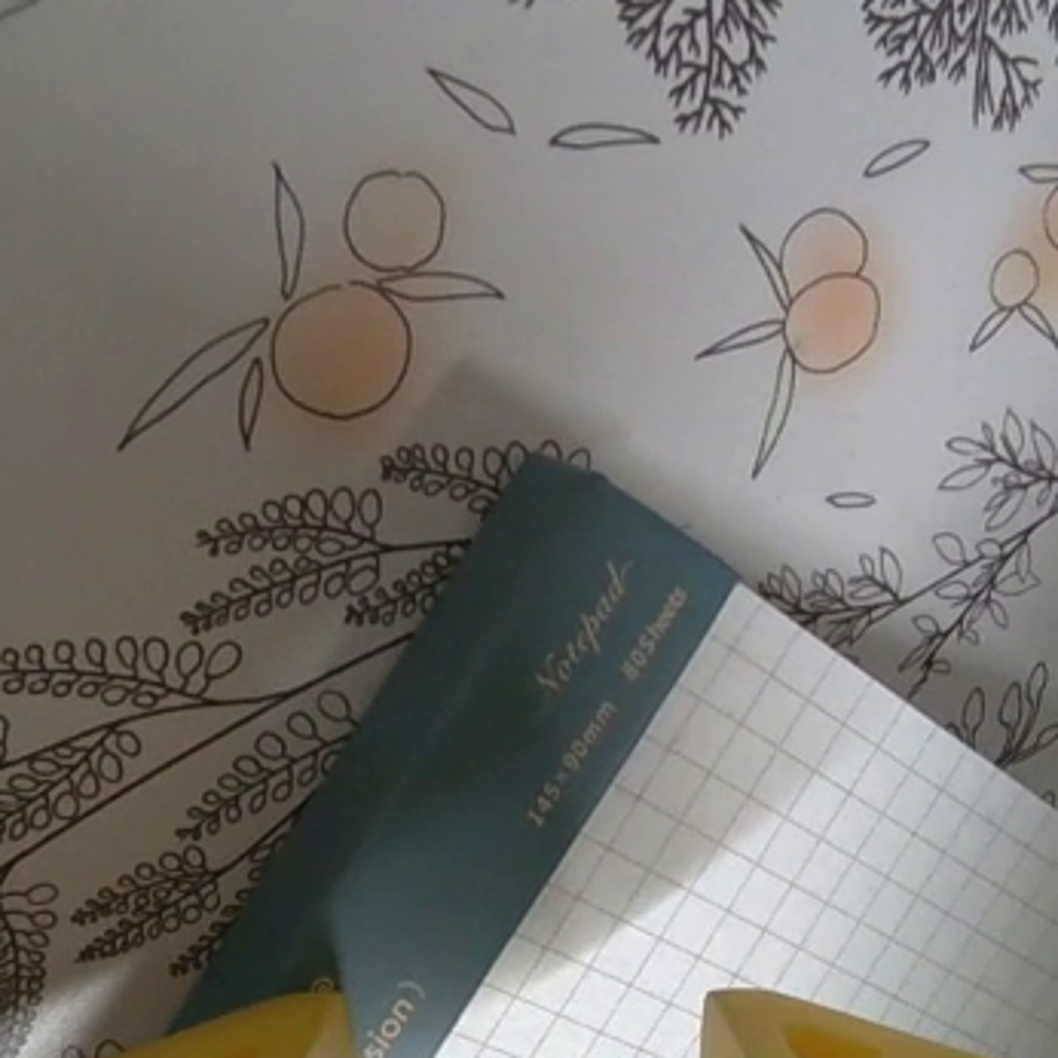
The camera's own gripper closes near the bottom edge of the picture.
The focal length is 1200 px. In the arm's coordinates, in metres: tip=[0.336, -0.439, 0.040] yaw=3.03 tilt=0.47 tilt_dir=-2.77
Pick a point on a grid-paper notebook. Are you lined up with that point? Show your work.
Grid-paper notebook: pixel (613, 799)
Going straight down, the gripper lands at: (489, 995)
Offset right in the image ≈ 0.012 m
Offset up in the image ≈ 0.015 m
Image right, in the arm's axes = (cos(yaw), sin(yaw)) = (cos(3.03), sin(3.03)) = (-0.994, 0.111)
Image up, in the arm's axes = (-sin(yaw), cos(yaw)) = (-0.111, -0.994)
Move = offset right × image right + offset up × image up = 0.012 × (-0.994, 0.111) + 0.015 × (-0.111, -0.994) = (-0.014, -0.014) m
New position = tip + move = (0.336, -0.439) + (-0.014, -0.014) = (0.322, -0.453) m
Distance to move = √((-0.014)² + (-0.014)²) = 0.01980 m
Lined up (within 0.02 m)? 0.01980 < 0.02, so yes
